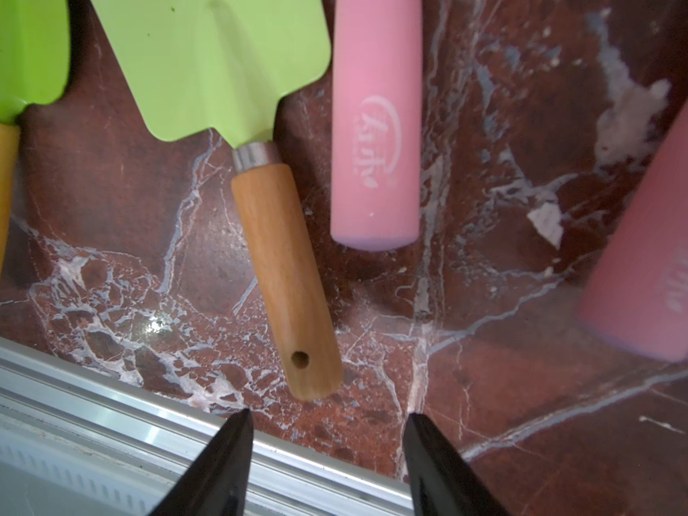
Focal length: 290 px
If you stretched a string from the point at (177,430) straight to the pink handle at (377,133), how long would it be?
=> 20.9 centimetres
Distance of the pink handle at (377,133) from the lens?
=> 7.2 centimetres
Which object lies further away from the lens, the point at (200,344) or the point at (220,172)?
=> The point at (200,344)
Would you say the point at (257,296) sits under 5 centimetres away from the camera?
=> No
Quick one: depth of the point at (213,209)?
=> 12.4 centimetres
Please report the distance between the lens and the point at (652,93).
=> 9.2 centimetres
What's farther from the viewpoint: the point at (337,373) or the point at (177,430)?
=> The point at (177,430)
